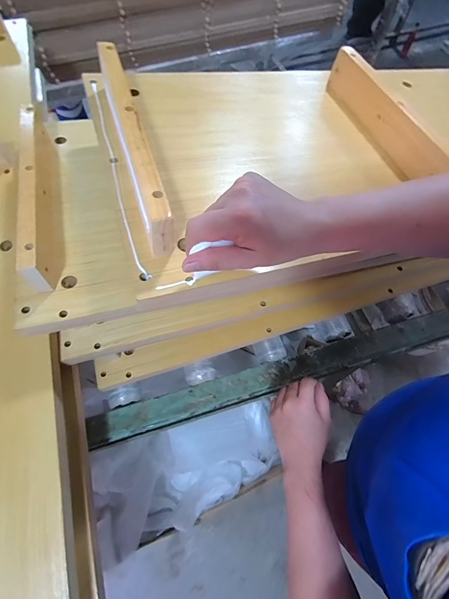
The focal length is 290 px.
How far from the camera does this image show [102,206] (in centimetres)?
43.5

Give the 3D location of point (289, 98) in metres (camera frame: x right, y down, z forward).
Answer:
(0.109, -0.339, 0.497)

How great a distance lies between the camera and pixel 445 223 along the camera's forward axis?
248 mm

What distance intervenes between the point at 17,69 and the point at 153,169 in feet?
2.015

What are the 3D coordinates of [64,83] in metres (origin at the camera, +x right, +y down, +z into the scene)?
(-0.527, -0.711, 0.969)

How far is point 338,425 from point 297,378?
0.821m

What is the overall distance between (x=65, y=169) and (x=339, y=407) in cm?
123.4

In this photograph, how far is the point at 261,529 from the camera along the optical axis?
3.417 ft

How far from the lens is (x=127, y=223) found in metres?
0.319

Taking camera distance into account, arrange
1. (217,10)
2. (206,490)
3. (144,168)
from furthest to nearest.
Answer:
(217,10), (206,490), (144,168)

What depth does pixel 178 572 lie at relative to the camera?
3.284ft

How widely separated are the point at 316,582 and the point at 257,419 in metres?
0.472

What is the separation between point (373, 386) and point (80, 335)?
121.5cm

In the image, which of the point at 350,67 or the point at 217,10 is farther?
the point at 217,10

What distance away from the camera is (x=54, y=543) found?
0.343 m

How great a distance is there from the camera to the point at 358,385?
1237 mm

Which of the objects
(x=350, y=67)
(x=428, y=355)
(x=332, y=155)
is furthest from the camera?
(x=428, y=355)

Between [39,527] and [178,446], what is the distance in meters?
0.360

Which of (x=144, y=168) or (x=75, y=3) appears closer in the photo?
(x=144, y=168)

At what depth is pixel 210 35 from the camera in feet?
3.316

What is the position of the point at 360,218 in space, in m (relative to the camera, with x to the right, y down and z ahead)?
(0.113, -0.068, 0.245)

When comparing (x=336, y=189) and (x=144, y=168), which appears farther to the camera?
(x=336, y=189)

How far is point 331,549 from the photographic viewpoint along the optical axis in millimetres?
328
